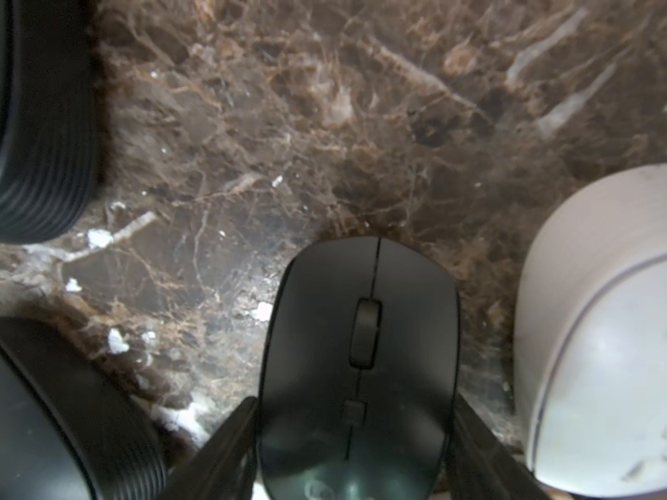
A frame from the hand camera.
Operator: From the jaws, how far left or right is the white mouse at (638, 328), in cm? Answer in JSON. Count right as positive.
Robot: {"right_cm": 6.4}
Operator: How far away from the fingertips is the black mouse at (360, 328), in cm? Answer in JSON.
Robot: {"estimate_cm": 3.2}
